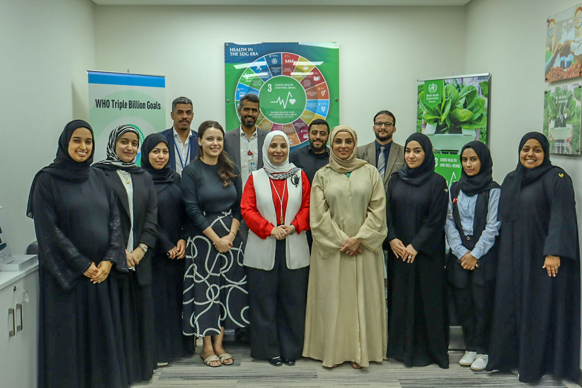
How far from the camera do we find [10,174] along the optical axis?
357 centimetres

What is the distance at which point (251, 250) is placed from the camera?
135 inches

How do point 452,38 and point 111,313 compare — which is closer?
point 111,313

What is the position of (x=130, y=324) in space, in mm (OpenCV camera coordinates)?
(-1020, 827, 3055)

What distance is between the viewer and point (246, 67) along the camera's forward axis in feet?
18.1

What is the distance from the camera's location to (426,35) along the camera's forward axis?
561 centimetres

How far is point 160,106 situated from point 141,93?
0.23 m

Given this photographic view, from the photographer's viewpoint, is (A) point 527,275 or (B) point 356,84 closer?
(A) point 527,275

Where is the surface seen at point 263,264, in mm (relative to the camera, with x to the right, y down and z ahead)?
(-193, 498, 3383)

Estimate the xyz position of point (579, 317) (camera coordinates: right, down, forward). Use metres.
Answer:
(1.89, 0.81, 3.15)

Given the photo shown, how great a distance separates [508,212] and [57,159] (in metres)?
2.87

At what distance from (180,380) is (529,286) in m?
2.45

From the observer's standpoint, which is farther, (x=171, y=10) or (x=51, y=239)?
(x=171, y=10)

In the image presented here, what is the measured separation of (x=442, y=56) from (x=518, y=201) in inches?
114

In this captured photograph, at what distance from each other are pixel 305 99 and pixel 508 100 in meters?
2.18

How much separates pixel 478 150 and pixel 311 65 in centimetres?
270

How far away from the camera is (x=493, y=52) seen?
4848mm

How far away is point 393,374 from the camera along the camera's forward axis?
11.0ft

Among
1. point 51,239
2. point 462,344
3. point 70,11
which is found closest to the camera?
point 51,239

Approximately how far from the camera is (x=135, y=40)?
5.49 meters

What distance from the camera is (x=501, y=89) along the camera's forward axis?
465 cm

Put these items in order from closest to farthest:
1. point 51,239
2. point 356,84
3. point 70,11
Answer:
point 51,239, point 70,11, point 356,84

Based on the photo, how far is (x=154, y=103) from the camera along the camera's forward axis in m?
5.05
